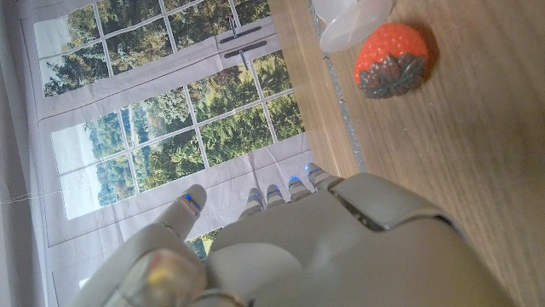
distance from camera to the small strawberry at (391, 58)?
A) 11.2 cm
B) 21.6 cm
A)
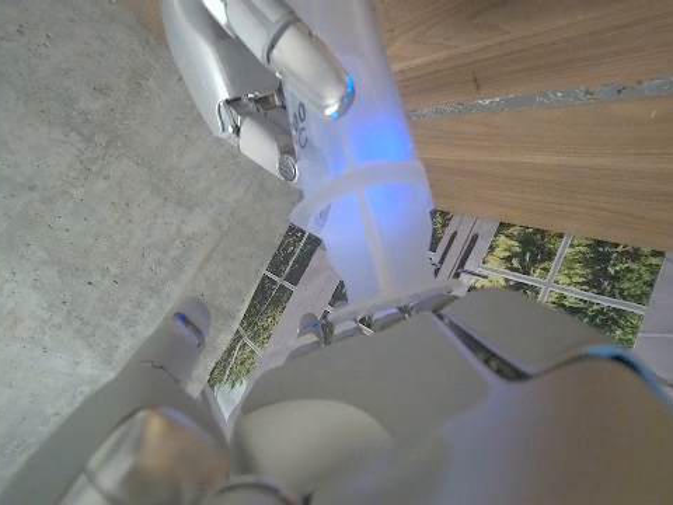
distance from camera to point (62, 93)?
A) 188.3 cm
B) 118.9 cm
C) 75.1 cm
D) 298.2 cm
C)
